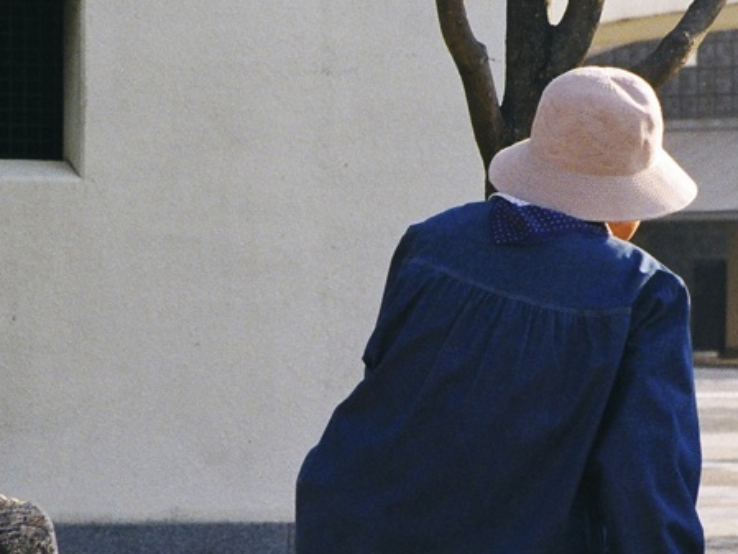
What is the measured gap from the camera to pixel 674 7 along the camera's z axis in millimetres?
16388

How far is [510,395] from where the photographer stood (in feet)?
12.4

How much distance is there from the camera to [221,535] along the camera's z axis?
36.2 feet

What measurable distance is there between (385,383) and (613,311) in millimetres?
471

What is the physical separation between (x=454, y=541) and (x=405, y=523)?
0.33ft

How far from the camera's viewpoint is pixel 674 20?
16528 mm

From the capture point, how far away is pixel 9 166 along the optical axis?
35.9 feet

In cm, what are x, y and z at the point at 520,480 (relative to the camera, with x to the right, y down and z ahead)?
(29, 39, 381)

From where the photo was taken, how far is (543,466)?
3.80 metres

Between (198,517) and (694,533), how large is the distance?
7.57m

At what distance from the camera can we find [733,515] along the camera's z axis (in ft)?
48.4

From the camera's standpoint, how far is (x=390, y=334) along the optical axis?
391 centimetres

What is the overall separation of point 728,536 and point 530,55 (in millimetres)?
7559

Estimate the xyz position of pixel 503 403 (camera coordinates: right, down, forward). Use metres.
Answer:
(0.26, 0.24, 3.79)

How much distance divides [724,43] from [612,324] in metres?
37.7

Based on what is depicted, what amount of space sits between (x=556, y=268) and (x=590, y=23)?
9.61ft

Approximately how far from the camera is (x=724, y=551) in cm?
1262

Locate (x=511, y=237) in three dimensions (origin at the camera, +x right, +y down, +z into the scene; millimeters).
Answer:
(280, -77, 3896)
